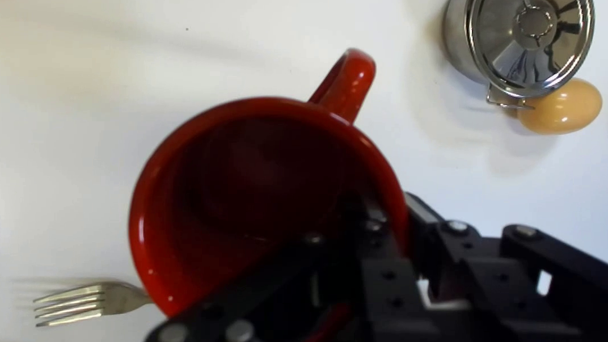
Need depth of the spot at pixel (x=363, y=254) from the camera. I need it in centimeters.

~11 cm

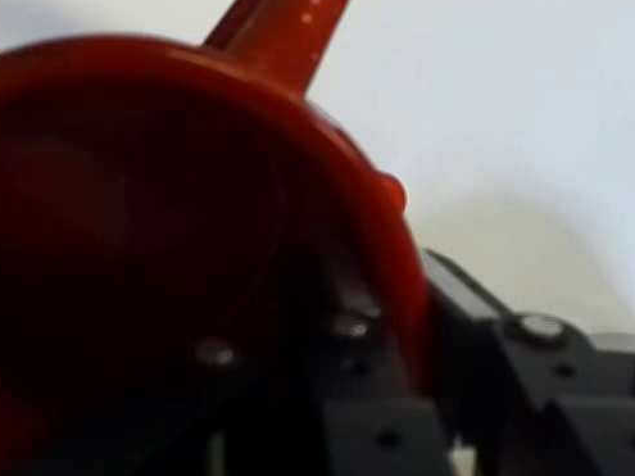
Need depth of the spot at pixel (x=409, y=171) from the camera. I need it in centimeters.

~31 cm

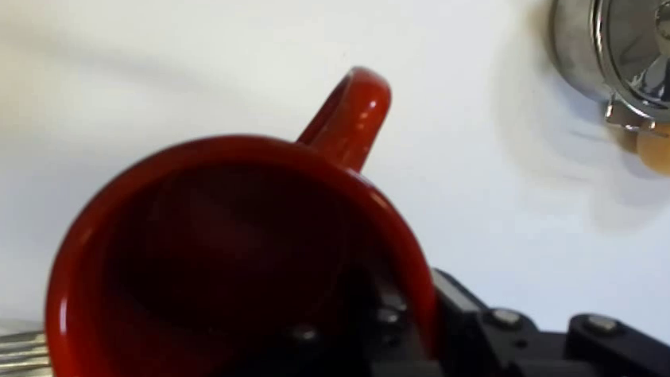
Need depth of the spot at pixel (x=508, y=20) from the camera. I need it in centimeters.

~34 cm

